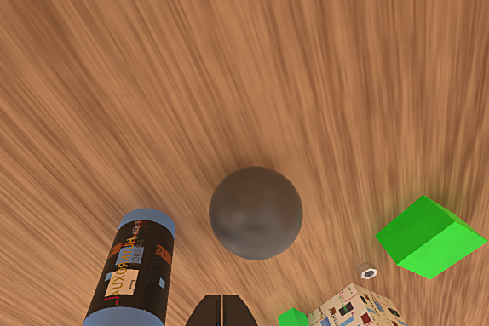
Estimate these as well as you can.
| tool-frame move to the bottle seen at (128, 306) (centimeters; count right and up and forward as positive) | [-5.4, -2.6, +1.5] |
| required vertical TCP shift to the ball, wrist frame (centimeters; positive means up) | +1.8 |
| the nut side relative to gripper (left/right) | right |
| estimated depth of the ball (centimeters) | 15.7 |
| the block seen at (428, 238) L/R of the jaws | right |
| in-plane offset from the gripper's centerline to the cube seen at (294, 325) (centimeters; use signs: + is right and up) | [+8.5, -18.4] |
